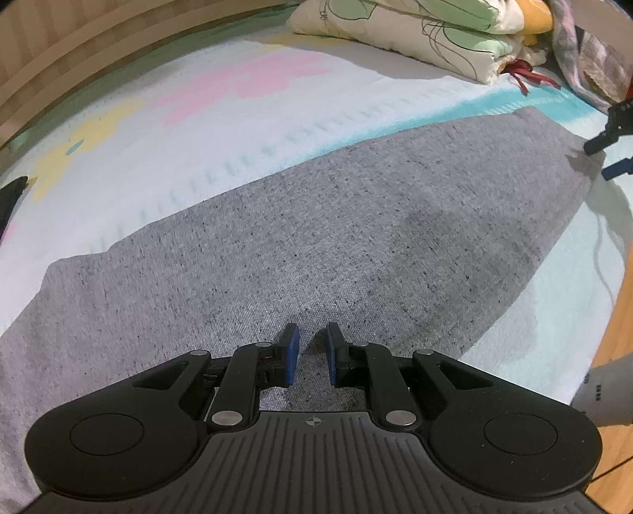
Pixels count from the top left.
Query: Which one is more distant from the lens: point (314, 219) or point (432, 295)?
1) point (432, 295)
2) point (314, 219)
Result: 2
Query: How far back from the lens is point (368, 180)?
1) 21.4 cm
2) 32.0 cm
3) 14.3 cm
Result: 1
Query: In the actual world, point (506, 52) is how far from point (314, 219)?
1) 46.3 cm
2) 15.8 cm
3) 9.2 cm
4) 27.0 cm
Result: 1
